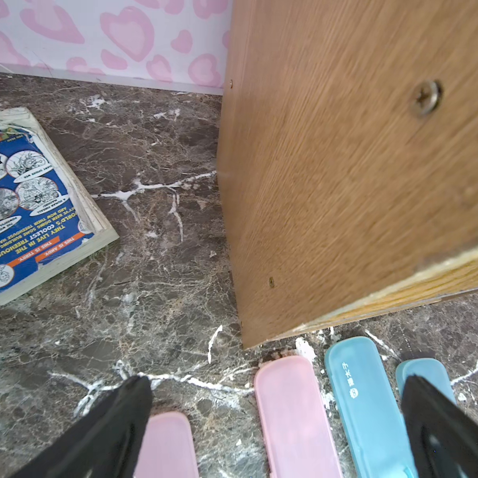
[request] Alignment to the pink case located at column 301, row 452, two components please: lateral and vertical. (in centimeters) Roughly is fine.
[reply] 3 centimeters to the right, then 24 centimeters down
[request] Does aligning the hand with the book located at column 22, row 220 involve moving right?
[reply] Nope
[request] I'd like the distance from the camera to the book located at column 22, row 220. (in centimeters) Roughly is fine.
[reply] 30 centimeters
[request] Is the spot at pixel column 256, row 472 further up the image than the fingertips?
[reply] Nope
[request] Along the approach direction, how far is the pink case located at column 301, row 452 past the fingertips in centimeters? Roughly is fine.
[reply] 10 centimeters
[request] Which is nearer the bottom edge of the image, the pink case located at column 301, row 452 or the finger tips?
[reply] The pink case located at column 301, row 452
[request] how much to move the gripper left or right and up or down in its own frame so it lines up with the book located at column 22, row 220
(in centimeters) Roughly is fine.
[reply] 28 centimeters to the left, then 3 centimeters down
